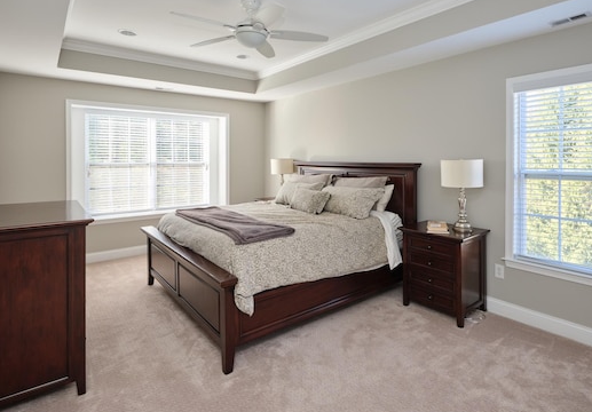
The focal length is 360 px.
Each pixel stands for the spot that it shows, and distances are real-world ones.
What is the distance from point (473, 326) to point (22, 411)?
309 cm

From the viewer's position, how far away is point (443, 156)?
3.54m

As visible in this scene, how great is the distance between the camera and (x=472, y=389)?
2.15m

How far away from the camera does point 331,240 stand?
3.09 metres

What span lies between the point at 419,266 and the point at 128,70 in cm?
406

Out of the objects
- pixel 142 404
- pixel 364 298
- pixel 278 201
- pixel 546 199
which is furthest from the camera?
pixel 278 201

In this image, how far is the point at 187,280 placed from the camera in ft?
10.1

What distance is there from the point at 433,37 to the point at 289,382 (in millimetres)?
2870

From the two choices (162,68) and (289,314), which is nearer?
(289,314)

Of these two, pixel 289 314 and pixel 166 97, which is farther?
pixel 166 97

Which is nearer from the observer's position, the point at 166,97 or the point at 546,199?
the point at 546,199

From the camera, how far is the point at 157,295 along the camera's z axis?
383cm

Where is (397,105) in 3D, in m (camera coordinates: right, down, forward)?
(1.17, -1.14, 3.98)

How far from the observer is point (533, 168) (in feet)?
9.48

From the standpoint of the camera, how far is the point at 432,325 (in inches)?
118

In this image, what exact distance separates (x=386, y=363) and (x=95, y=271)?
12.4 ft

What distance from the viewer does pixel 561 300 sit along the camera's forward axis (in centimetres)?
275

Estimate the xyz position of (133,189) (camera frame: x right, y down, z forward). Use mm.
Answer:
(-2406, -257, 5546)

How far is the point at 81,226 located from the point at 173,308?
61.1 inches

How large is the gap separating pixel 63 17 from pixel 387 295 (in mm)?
3636

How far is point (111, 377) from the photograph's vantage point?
2444mm

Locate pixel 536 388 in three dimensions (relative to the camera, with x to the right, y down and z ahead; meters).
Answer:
(1.46, 1.10, 2.13)

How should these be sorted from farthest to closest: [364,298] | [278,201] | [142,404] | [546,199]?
[278,201], [364,298], [546,199], [142,404]
